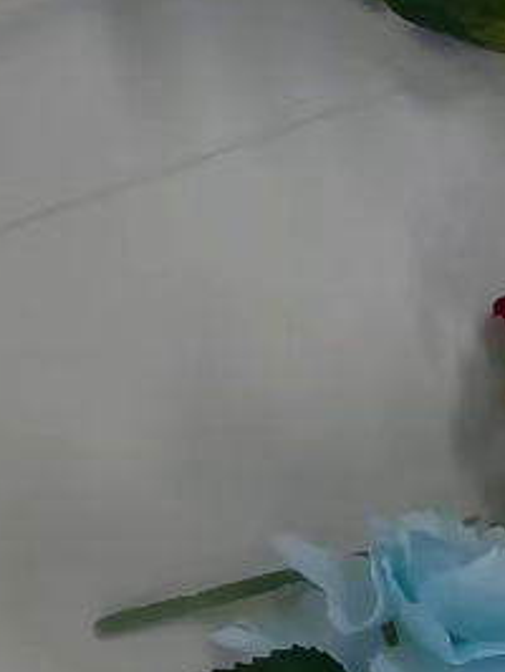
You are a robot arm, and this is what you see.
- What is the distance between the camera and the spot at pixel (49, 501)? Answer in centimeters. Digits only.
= 30
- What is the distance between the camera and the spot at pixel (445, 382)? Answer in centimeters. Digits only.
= 32
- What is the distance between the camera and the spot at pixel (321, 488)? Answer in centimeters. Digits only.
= 31
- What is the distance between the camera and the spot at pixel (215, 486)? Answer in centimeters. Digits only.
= 31
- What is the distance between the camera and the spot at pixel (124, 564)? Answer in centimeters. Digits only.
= 30
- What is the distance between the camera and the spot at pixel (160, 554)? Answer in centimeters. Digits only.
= 30
